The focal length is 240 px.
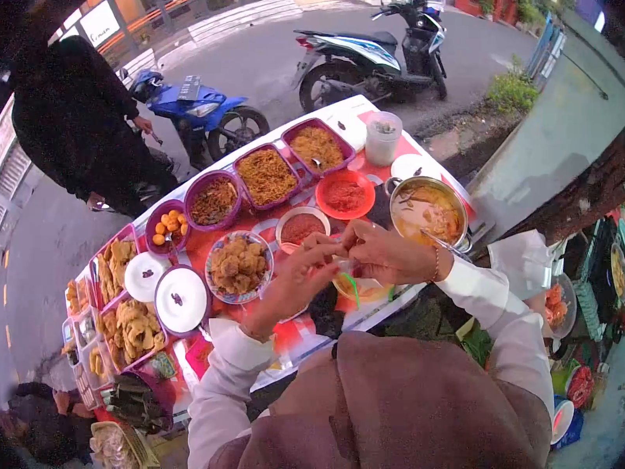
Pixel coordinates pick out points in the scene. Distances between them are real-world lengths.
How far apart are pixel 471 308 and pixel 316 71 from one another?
1752mm

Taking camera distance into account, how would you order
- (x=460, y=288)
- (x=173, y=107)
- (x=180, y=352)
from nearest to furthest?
(x=460, y=288)
(x=180, y=352)
(x=173, y=107)

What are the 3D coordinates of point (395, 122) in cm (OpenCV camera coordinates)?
(29.9, -41.1, 76.8)

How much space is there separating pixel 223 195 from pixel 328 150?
417mm

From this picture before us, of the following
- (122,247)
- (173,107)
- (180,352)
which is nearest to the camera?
(180,352)

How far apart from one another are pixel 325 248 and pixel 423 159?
810mm

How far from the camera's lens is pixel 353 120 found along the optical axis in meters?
0.90

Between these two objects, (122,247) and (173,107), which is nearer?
(122,247)

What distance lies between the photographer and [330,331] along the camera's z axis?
668 mm

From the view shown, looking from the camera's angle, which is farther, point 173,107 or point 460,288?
point 173,107

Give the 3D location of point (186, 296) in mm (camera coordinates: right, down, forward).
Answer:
(-398, 191, 663)

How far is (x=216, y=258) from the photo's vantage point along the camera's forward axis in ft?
2.15

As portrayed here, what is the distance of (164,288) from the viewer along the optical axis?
0.67 metres

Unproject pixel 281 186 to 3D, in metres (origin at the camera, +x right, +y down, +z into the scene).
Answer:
(-0.107, -0.164, 0.816)

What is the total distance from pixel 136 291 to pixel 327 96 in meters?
1.67

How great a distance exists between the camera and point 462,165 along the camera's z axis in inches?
83.37

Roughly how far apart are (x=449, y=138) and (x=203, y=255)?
2229mm

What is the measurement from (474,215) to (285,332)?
30.03 inches

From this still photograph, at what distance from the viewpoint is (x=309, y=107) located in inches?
65.28

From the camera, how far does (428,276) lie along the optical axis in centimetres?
29.0

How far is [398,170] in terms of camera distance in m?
0.93

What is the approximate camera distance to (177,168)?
1442mm

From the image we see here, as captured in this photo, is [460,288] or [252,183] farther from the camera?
[252,183]
